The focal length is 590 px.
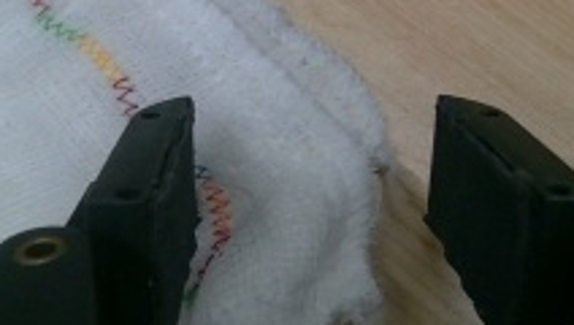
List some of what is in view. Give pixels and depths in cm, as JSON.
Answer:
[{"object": "coloured stitching", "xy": [98, 66], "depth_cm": 9.9}]

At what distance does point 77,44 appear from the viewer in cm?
10.1

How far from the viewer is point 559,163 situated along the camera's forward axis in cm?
7.1

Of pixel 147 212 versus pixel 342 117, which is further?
pixel 342 117

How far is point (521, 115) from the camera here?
12.3 centimetres

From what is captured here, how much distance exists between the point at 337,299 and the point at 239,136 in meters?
0.03

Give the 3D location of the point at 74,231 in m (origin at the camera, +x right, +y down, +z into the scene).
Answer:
(-0.024, 0.008, 0.066)

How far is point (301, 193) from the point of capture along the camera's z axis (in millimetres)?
92

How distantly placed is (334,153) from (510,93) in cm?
5.1

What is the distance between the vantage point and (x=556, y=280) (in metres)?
0.07

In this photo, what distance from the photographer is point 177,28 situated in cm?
10.4

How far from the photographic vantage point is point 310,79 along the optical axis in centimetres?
10.3

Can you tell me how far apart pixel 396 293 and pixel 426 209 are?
0.02m

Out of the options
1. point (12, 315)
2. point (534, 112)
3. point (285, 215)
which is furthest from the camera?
point (534, 112)

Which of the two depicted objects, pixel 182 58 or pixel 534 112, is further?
pixel 534 112

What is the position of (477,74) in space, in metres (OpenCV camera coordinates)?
(0.041, -0.019, 0.125)

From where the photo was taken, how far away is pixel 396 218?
112 mm
